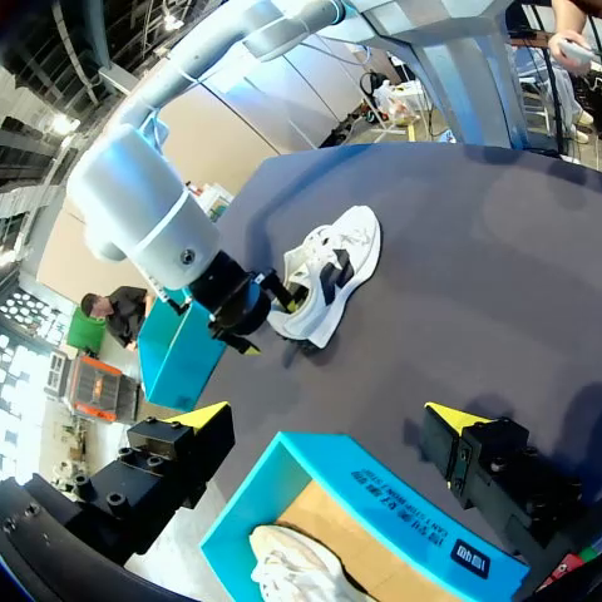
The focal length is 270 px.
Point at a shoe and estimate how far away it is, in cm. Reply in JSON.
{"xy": [335, 260], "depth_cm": 44.6}
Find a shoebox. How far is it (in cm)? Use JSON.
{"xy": [365, 514], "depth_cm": 18.8}
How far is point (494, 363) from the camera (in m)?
0.294
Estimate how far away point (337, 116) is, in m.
2.325
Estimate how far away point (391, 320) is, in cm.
41.5
